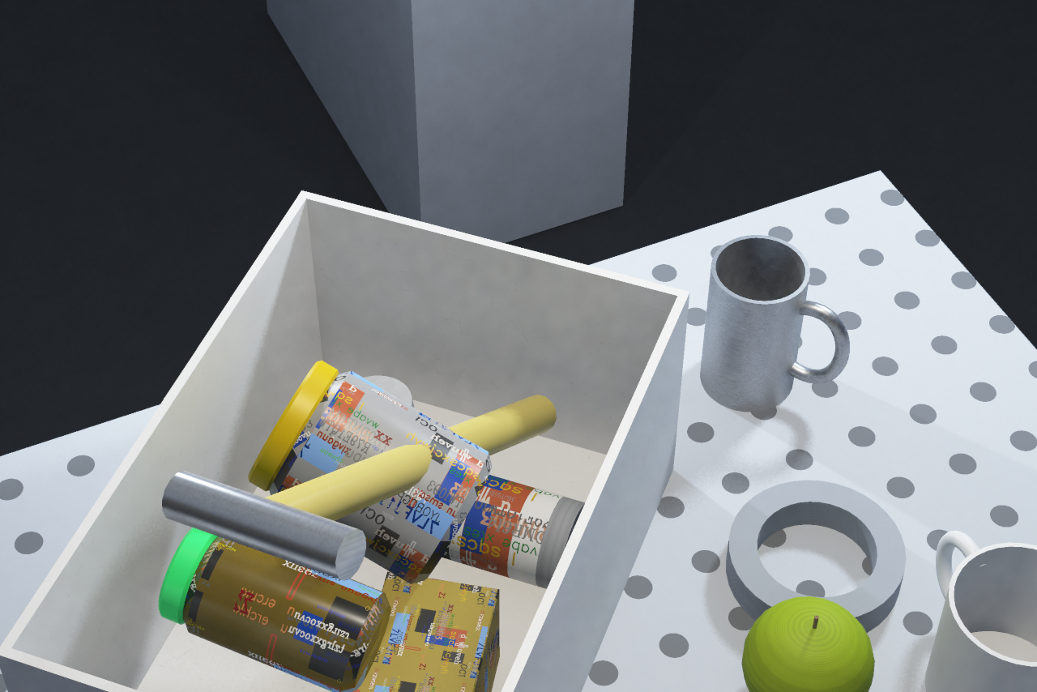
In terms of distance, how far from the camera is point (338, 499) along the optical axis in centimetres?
105.8

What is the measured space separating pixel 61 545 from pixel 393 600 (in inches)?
10.04

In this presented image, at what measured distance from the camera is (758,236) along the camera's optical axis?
4.409 ft

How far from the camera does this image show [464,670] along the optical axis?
114.3cm

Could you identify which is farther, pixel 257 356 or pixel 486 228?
pixel 486 228

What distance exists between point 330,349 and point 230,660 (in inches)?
9.58

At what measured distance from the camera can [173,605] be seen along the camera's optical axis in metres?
1.108

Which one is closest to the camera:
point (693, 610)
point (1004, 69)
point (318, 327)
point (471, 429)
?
point (471, 429)

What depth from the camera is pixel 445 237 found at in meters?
1.253

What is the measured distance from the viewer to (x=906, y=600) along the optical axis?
1269 mm

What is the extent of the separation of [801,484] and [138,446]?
1.433 ft

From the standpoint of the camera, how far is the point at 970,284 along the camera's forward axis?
1.463m

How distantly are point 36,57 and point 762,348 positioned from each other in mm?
1939

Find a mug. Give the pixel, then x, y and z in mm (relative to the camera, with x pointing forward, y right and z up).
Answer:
(761, 330), at (1318, 161, 10)

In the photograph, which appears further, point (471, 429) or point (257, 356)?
point (257, 356)

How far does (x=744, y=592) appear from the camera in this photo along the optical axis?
125.3cm

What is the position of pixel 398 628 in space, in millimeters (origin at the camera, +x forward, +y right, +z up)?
(1163, -70, -165)

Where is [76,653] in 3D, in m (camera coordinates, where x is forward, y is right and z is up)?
(1.119, -0.248, -0.172)
